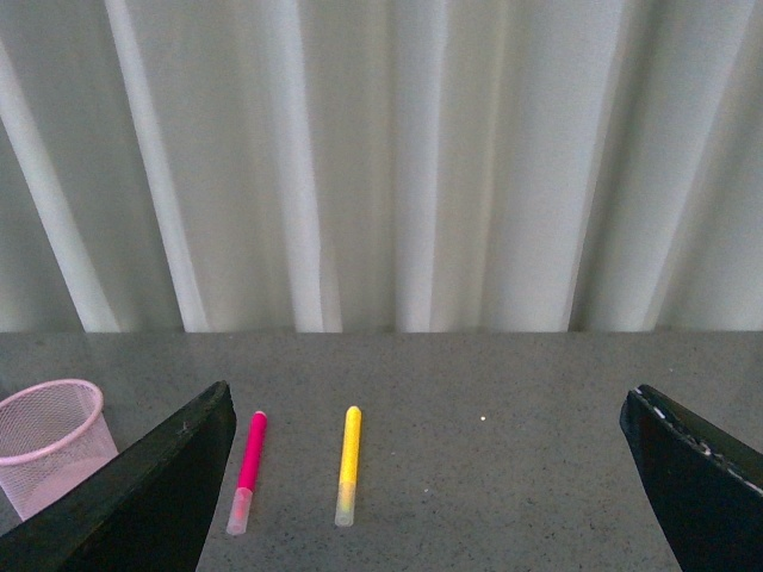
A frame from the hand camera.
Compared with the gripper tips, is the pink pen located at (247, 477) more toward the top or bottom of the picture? bottom
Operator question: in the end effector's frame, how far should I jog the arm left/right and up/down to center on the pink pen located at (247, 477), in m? left: 0.129m, down: 0.286m
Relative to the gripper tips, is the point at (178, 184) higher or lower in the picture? higher
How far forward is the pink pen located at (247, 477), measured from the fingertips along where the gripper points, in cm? 20.6cm
